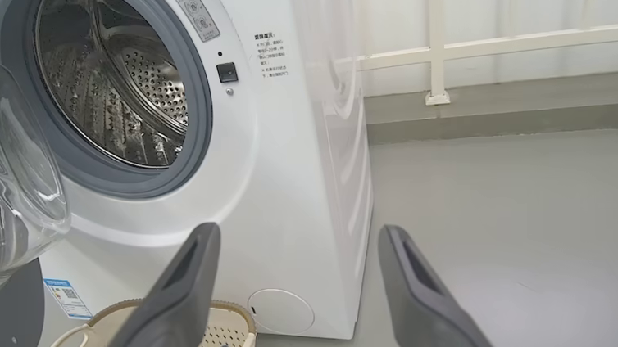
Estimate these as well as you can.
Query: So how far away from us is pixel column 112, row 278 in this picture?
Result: The distance from the camera to pixel column 112, row 278 is 26.6 in.
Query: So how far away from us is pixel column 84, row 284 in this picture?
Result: The distance from the camera to pixel column 84, row 284 is 27.8 in.
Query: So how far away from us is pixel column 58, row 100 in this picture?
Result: The distance from the camera to pixel column 58, row 100 is 22.9 in.
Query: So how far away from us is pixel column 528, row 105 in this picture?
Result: The distance from the camera to pixel column 528, row 105 is 44.6 in.
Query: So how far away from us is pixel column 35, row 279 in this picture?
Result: The distance from the camera to pixel column 35, row 279 is 16.5 in.
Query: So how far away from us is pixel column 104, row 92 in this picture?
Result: The distance from the camera to pixel column 104, row 92 is 26.7 in.
